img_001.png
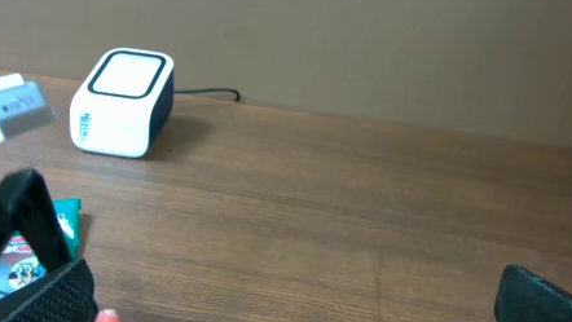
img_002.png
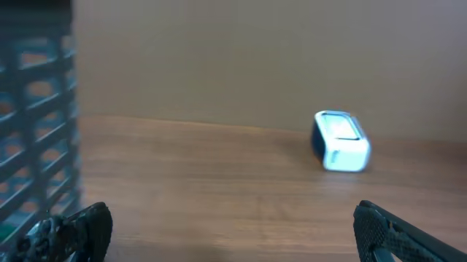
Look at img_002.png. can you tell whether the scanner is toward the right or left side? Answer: right
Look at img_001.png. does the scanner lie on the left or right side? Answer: left
